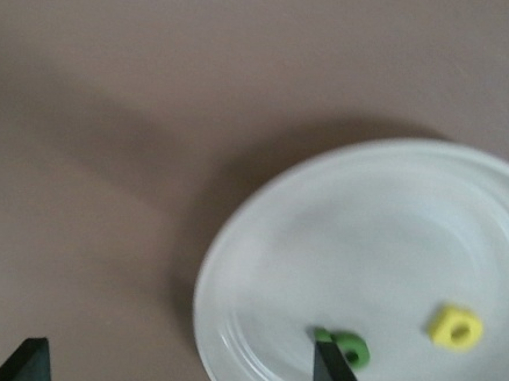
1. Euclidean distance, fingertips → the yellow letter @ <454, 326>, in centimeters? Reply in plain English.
It's 17.1 centimetres.
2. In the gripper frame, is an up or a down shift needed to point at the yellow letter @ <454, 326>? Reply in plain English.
The gripper should go down.
